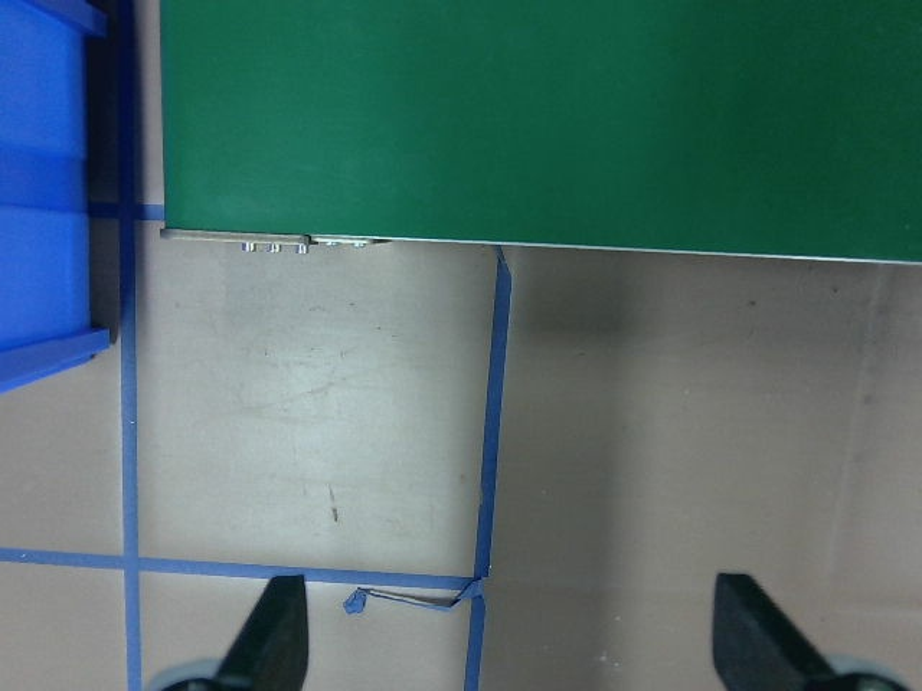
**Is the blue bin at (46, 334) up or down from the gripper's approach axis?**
up

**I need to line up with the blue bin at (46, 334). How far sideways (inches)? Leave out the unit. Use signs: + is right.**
-9.9

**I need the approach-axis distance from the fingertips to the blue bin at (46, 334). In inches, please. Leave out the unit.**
8.8

